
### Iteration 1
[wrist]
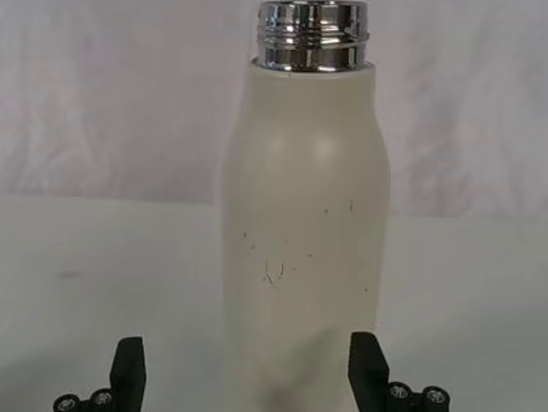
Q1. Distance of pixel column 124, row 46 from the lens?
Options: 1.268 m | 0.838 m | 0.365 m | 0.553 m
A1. 0.553 m

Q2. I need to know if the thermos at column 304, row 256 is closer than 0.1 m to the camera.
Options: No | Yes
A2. No

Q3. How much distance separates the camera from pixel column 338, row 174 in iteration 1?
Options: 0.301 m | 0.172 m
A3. 0.172 m


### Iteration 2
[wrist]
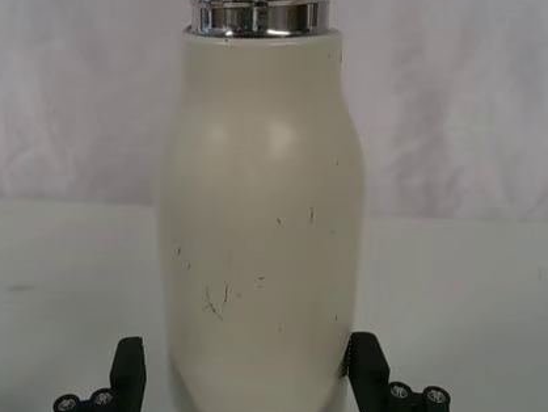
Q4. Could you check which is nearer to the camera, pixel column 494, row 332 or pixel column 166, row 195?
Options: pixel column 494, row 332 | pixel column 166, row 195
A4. pixel column 166, row 195

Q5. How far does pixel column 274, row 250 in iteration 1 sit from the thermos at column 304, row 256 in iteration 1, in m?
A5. 0.011 m


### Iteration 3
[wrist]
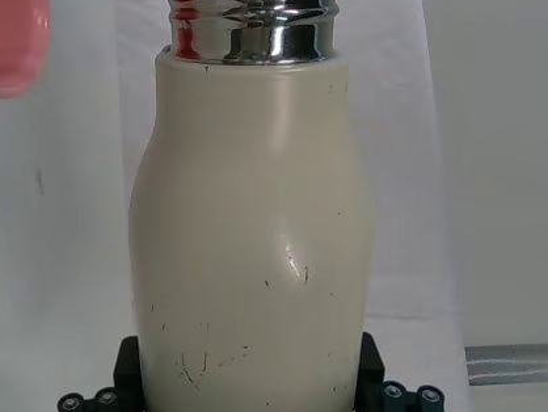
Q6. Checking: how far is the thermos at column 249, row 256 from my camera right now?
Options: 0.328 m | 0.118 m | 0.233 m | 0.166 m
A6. 0.118 m


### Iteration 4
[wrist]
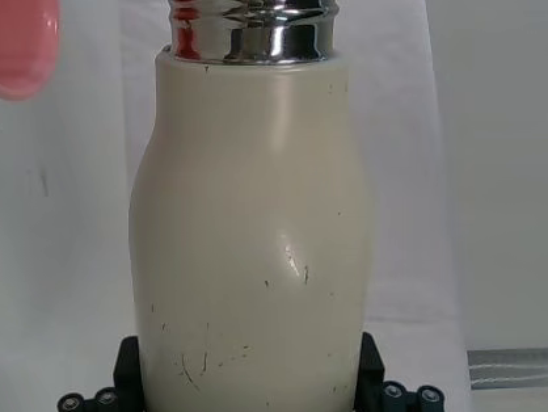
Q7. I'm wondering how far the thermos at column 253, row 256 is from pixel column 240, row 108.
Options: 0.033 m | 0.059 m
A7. 0.033 m

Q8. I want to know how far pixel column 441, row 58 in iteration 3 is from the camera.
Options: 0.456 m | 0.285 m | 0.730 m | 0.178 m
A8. 0.730 m

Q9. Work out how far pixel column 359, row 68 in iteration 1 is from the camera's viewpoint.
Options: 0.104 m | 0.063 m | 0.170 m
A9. 0.170 m

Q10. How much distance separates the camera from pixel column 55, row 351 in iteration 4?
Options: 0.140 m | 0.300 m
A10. 0.300 m

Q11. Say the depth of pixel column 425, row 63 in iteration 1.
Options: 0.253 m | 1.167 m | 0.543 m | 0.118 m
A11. 0.543 m

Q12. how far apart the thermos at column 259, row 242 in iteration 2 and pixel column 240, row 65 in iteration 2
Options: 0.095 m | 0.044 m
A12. 0.044 m

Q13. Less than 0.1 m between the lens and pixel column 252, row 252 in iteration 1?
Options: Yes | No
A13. No

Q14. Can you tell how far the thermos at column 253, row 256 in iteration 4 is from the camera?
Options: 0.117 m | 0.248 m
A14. 0.117 m

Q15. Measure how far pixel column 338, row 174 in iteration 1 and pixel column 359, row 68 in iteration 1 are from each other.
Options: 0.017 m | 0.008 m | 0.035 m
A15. 0.035 m

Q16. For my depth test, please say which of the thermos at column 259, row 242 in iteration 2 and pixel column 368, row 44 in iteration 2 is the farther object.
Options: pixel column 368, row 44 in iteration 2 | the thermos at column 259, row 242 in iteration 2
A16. pixel column 368, row 44 in iteration 2

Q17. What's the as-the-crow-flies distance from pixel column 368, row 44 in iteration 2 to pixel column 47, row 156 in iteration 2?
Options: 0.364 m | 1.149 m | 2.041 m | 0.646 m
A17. 0.364 m

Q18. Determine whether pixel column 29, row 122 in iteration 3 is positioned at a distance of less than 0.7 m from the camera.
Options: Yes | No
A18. Yes

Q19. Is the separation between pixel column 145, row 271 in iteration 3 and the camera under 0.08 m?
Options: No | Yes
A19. No

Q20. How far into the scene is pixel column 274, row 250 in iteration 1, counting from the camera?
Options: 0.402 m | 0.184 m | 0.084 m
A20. 0.184 m

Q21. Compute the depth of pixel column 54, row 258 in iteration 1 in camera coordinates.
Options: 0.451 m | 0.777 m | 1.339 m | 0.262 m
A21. 0.451 m

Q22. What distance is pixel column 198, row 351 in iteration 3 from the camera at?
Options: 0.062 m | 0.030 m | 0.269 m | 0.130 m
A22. 0.130 m

